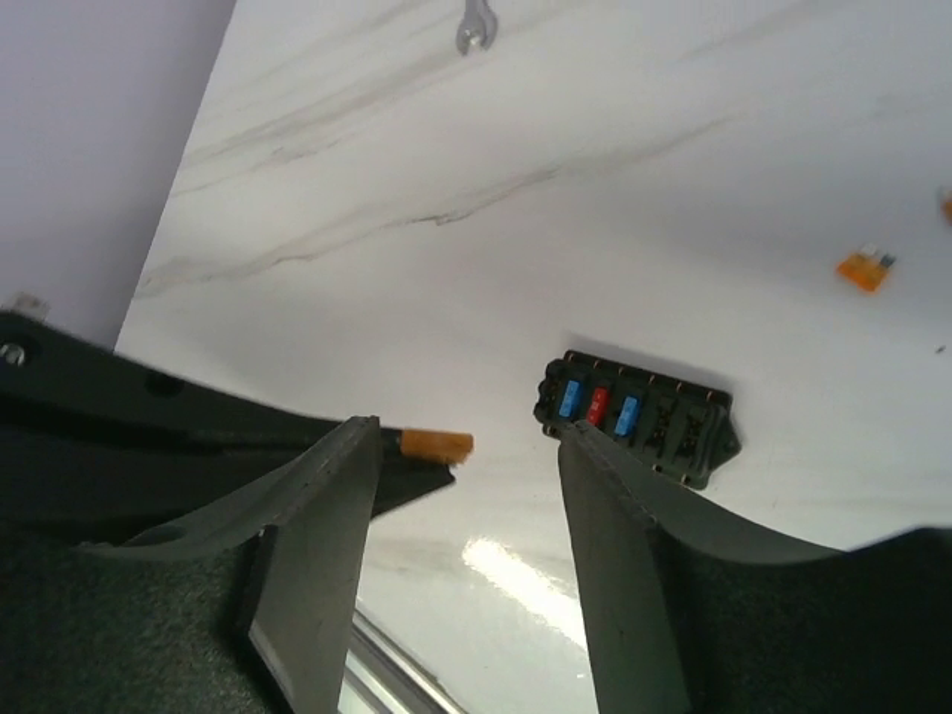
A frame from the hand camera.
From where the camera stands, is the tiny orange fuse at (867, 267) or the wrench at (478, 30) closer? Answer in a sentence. Of the tiny orange fuse at (867, 267) and the wrench at (478, 30), the lower depth value goes to the tiny orange fuse.
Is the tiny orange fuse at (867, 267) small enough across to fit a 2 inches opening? yes
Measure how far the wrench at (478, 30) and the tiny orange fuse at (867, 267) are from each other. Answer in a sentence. A string stretched from the wrench at (478, 30) to the tiny orange fuse at (867, 267) would measure 30.5 centimeters.
